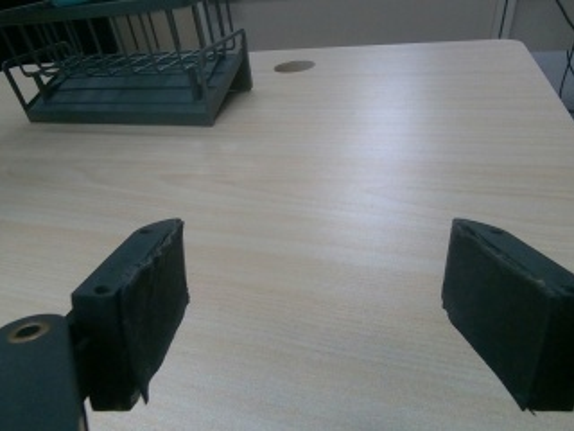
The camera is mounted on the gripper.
Estimate how far the point at <8, 300> lies from the rack at pixel <133, 76> in the physical scene. Measure in cm. Reply in plain English. The segment joining the rack at pixel <133, 76> and the point at <8, 300> has a length of 32.1 cm.
If you measured straight from the point at <426, 27> to the point at <117, 325> with a ruler, what would you get, in cm? Reply in plain English. The real-world distance between the point at <426, 27> and the point at <117, 325> is approximately 176.4 cm.
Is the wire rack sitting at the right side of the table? No, the wire rack is at the left side of the table.
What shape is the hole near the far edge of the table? It looks round, appearing as an oval from this angle.
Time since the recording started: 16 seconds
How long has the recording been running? The recording has been running for 16 seconds.
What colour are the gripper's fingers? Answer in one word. Black
